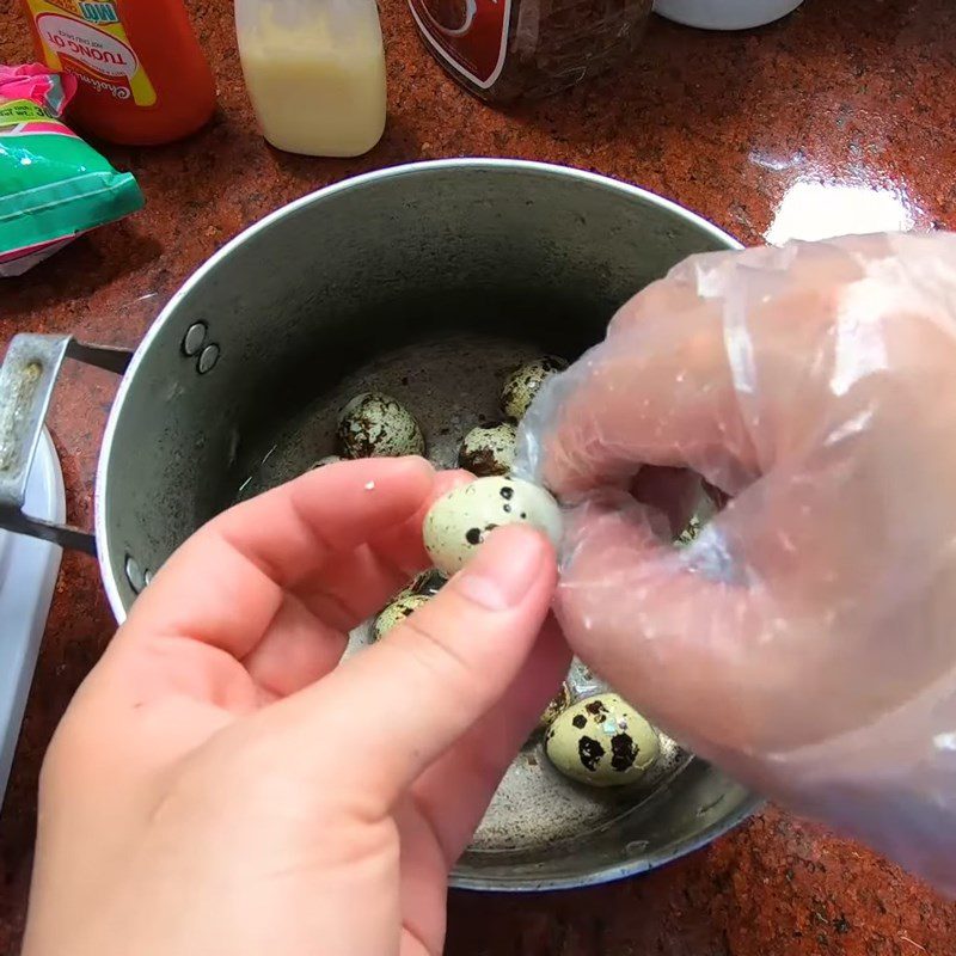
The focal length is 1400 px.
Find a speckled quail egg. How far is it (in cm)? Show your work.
Pixel: (485, 516)
Edges: (424, 538), (553, 498)
Span in pixels = sqrt((553 - 424)^2 + (538 - 498)^2) = 135 px
Real span: about 3.1 cm
Depth = focal length * real span / span in pixels = 1400 * 3.1 / 135 = 32.1 cm
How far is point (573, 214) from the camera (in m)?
0.403
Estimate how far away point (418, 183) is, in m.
0.394
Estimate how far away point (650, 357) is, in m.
0.297
